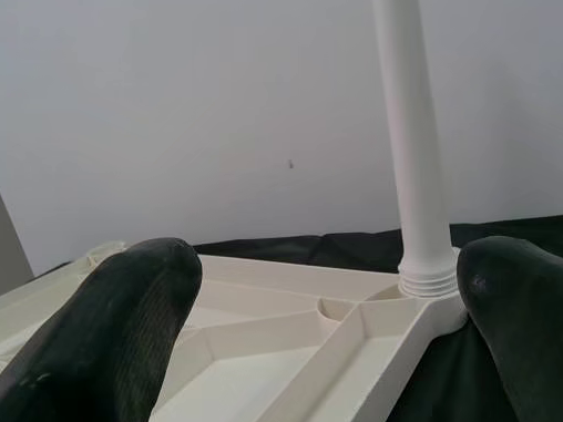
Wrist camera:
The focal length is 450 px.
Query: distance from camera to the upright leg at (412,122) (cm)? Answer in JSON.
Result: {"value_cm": 31.4}
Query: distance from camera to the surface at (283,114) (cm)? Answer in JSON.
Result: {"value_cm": 54.7}
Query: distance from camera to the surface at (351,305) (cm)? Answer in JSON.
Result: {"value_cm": 34.7}
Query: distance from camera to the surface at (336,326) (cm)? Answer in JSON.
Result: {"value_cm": 33.4}
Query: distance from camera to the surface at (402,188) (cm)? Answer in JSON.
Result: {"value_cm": 33.0}
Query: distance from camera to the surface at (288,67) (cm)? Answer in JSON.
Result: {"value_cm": 52.8}
